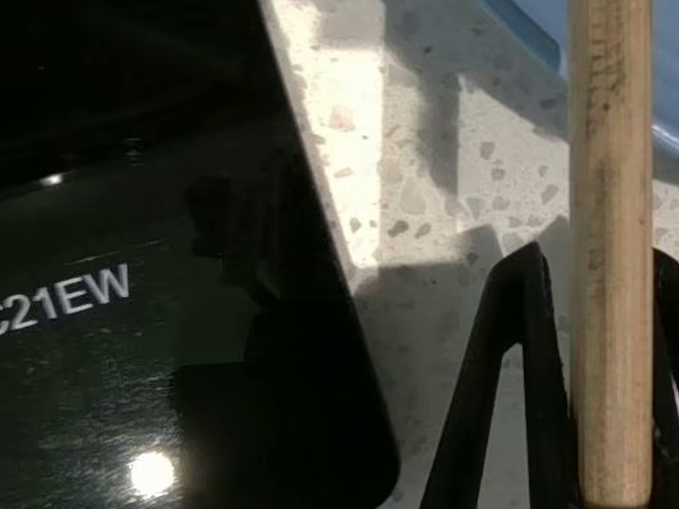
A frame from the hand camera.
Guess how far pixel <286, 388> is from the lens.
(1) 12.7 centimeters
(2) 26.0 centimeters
1
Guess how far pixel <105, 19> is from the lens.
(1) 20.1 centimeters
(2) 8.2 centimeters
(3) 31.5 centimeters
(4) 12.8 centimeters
4
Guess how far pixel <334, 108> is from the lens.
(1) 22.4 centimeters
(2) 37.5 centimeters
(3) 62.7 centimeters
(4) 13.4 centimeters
4
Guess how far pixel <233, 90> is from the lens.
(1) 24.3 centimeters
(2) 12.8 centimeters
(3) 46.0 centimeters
2
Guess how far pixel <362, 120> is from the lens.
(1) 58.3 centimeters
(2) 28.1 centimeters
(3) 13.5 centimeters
3
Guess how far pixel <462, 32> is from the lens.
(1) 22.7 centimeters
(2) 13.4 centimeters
2
